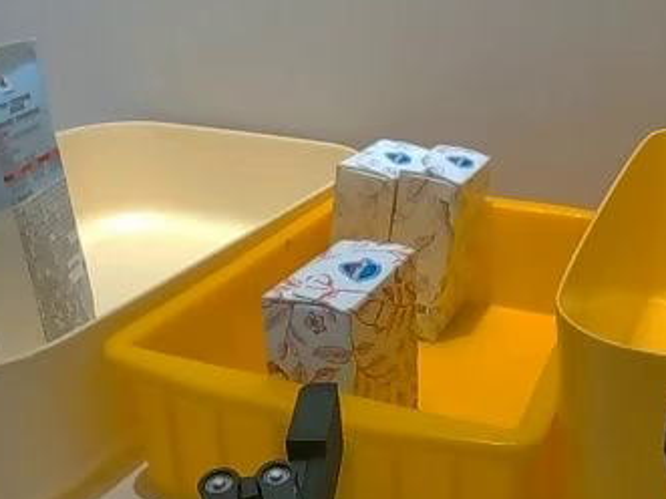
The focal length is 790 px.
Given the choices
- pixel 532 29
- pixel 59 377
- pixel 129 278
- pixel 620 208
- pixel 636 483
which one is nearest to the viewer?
pixel 636 483

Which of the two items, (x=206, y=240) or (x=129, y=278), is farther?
(x=206, y=240)

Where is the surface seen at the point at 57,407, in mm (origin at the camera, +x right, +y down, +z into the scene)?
(-105, 61, 326)

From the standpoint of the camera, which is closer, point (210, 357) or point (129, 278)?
point (210, 357)

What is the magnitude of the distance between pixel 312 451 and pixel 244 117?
1.592 ft

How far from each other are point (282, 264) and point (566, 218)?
16.7cm

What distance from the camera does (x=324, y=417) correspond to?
158 mm

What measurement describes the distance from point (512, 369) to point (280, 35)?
297 millimetres

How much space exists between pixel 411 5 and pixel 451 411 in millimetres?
272

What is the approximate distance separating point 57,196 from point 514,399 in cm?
24.4

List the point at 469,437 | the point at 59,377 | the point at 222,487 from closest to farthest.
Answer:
the point at 222,487 < the point at 469,437 < the point at 59,377

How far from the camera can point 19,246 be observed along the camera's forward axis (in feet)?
1.211

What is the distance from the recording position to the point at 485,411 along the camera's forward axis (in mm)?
392

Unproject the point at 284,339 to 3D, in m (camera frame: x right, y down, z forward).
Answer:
(-0.017, 0.032, 0.293)

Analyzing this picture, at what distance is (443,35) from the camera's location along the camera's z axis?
1.688ft

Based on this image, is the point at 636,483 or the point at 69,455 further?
the point at 69,455

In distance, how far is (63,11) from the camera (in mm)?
663

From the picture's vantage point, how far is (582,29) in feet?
1.535

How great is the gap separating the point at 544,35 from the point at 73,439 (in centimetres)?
34.7

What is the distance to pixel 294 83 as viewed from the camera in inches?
22.96

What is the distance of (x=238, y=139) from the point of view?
612 mm

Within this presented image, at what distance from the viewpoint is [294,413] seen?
16.0 cm

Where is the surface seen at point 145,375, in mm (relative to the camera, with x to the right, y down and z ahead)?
(-69, 47, 312)
